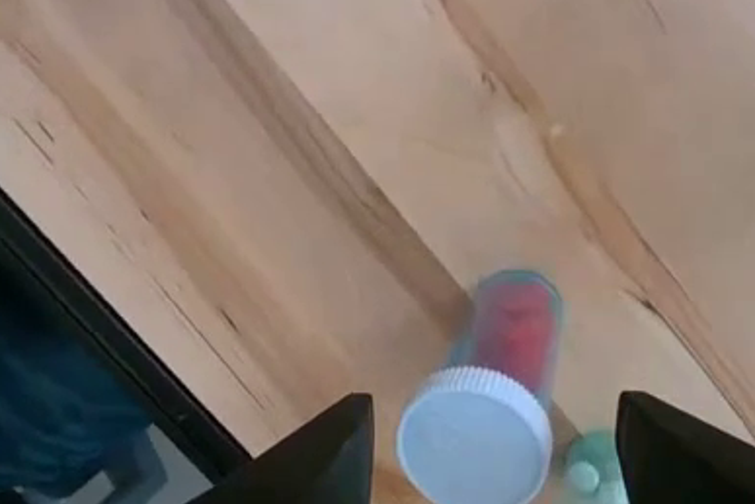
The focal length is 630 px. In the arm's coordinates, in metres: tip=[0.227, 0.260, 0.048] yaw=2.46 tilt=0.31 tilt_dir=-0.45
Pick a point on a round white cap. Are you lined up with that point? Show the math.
Round white cap: pixel (473, 434)
Spot straight below the gripper: (513, 401)
Error right in the image ~ -0.007 m
Error up in the image ~ -0.008 m
Image right, in the arm's axes = (cos(yaw), sin(yaw)) = (cos(2.46), sin(2.46)) = (-0.777, 0.630)
Image up, in the arm's axes = (-sin(yaw), cos(yaw)) = (-0.630, -0.777)
Move = error right * image right + error up * image up = -0.007 * (-0.777, 0.630) + (-0.008) * (-0.630, -0.777) = (0.010, 0.002) m
Goal = tip + move = (0.227, 0.260) + (0.010, 0.002) = (0.237, 0.262) m
Distance to move = sqrt(0.010**2 + 0.002**2) = 0.010 m
Lined up (within 0.02 m)? 0.010 < 0.02, so yes
